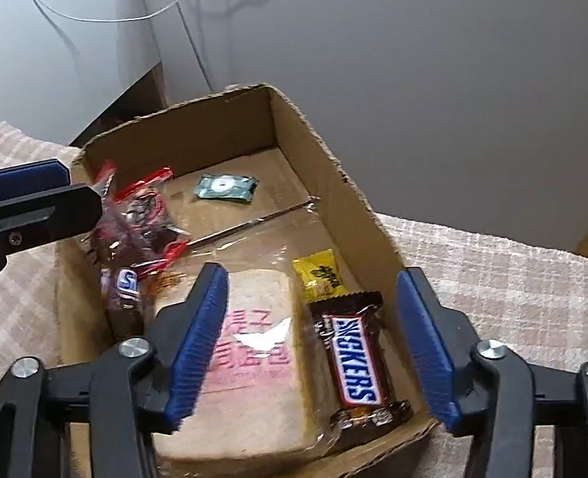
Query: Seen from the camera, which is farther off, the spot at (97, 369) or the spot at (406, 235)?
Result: The spot at (406, 235).
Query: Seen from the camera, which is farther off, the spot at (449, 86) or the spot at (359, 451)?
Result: The spot at (449, 86).
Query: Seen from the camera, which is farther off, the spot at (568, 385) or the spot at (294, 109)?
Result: The spot at (294, 109).
